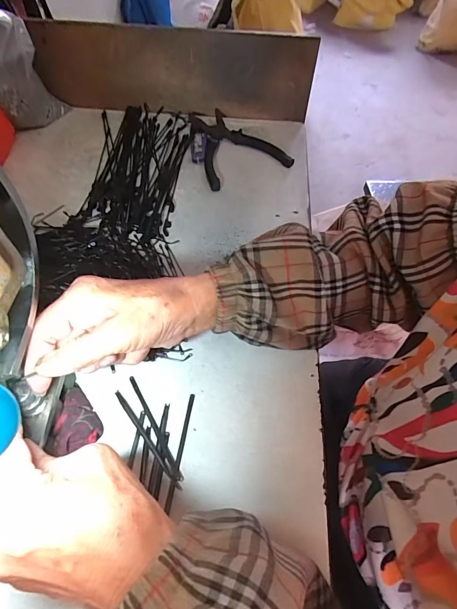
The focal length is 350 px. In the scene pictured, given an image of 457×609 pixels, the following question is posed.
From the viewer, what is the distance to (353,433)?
379 millimetres

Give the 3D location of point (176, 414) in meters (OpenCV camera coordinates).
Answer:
(-0.045, 0.095, 0.302)

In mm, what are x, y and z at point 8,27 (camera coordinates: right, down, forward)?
(-275, -346, 449)

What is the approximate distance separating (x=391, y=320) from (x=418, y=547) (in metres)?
0.18

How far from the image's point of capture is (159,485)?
0.27 metres

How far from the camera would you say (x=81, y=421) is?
0.28 m

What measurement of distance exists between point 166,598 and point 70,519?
0.189ft

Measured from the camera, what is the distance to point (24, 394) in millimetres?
253

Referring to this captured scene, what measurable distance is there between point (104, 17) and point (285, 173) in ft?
5.45

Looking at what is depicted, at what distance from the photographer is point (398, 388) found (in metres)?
0.31

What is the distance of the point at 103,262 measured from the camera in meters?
0.39

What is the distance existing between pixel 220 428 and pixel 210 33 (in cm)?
51.9

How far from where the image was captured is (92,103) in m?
0.58

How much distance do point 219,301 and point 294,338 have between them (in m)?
0.08

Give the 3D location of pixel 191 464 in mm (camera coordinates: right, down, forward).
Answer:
(-30, 128, 279)

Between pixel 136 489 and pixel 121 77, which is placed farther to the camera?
pixel 121 77

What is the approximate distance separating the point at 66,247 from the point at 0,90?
285mm

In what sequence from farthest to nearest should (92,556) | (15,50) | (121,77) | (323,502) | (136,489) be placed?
1. (121,77)
2. (15,50)
3. (323,502)
4. (136,489)
5. (92,556)

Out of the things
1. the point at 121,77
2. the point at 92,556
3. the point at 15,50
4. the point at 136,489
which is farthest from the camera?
the point at 121,77

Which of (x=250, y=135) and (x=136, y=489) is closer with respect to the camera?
(x=136, y=489)

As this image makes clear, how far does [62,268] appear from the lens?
14.77 inches

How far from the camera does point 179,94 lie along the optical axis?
22.12 inches

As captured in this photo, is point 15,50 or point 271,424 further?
point 15,50
